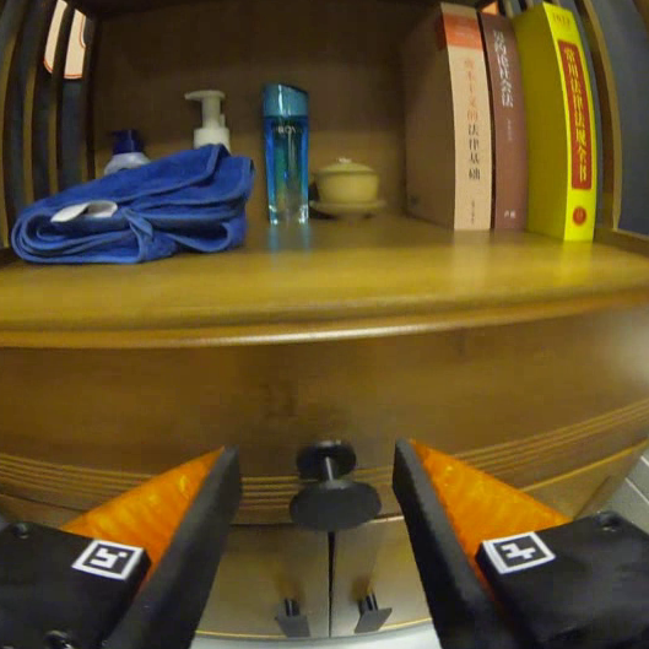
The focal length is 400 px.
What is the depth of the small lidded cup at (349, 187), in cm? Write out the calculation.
True span: about 6.8 cm
Opposite edges: (317, 187), (378, 187)
Apparent span = 378 - 317 = 61 px
Distance = focal length * true span / apparent span = 400 * 6.8 / 61 = 44.6 cm
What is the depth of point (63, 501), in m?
0.182
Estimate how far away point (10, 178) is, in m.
0.284
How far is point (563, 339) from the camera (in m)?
0.177
